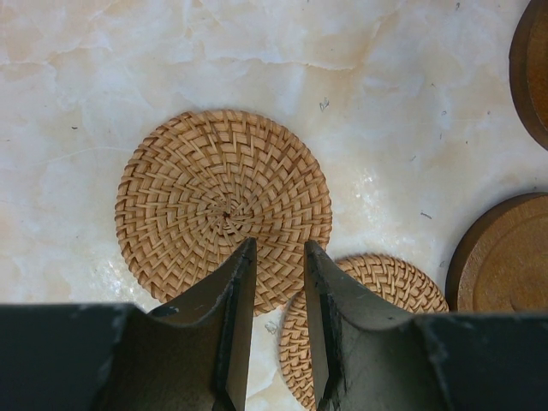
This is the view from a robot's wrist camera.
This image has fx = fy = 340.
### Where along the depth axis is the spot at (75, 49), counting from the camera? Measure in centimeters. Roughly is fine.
about 16 cm

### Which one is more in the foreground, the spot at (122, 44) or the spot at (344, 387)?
the spot at (344, 387)

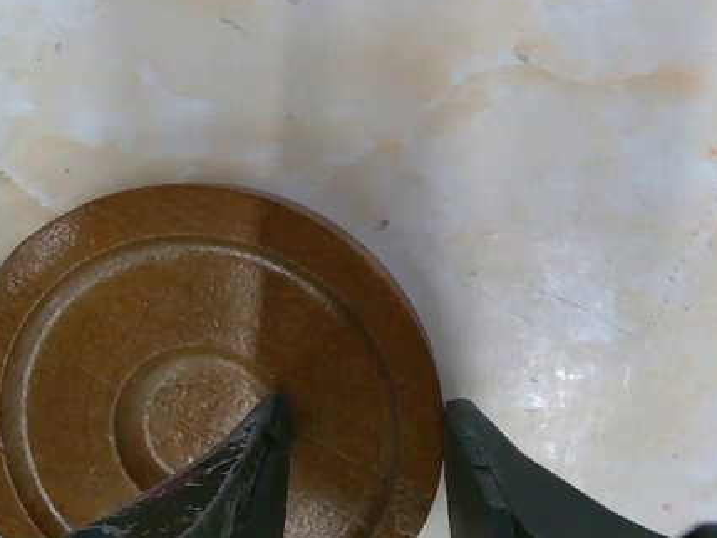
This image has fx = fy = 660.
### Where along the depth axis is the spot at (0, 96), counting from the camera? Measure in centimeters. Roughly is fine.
about 15 cm

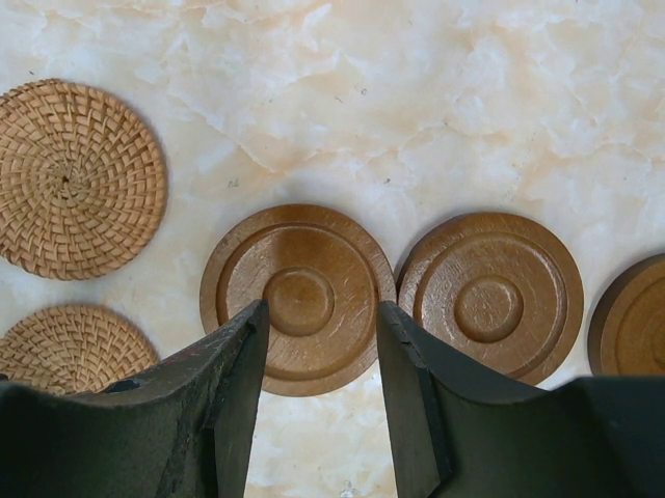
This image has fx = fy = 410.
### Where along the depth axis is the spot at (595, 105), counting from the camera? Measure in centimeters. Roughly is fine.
about 23 cm

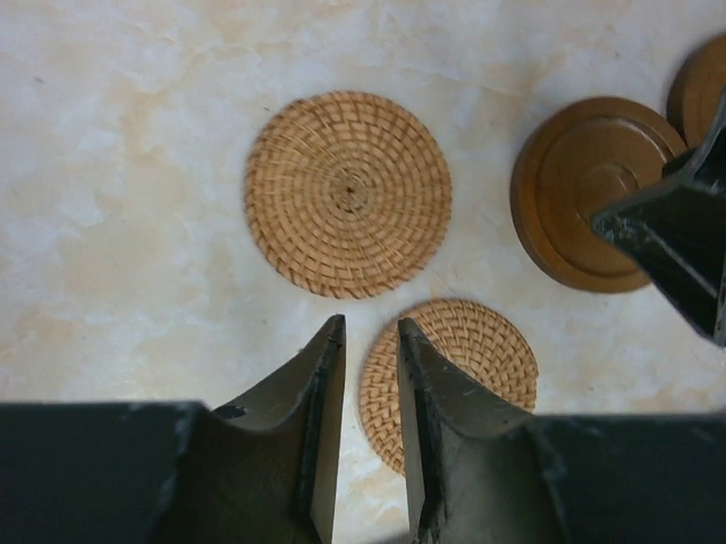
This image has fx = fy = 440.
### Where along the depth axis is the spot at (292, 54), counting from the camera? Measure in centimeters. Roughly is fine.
about 23 cm

